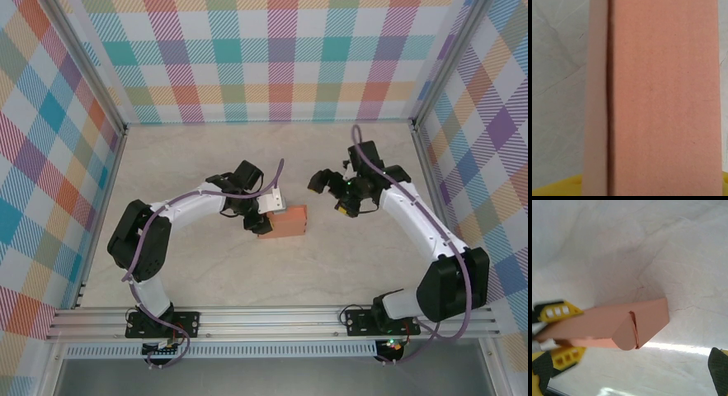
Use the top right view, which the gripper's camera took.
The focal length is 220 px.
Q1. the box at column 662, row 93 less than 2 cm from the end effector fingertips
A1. No

